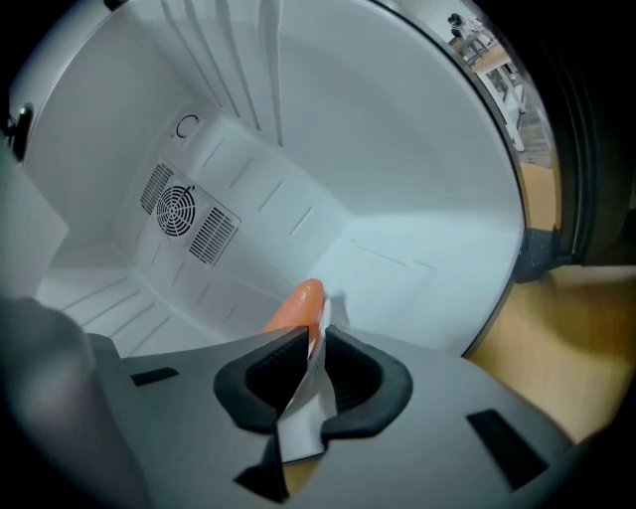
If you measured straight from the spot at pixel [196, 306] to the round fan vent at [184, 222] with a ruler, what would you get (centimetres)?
16 cm.
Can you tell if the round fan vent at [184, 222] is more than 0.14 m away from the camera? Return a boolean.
True
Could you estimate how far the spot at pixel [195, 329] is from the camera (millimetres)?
232 mm.
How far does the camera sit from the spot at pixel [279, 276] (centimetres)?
26 cm.
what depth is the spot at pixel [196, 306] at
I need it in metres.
0.24 m.
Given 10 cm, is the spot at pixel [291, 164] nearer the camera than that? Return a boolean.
False
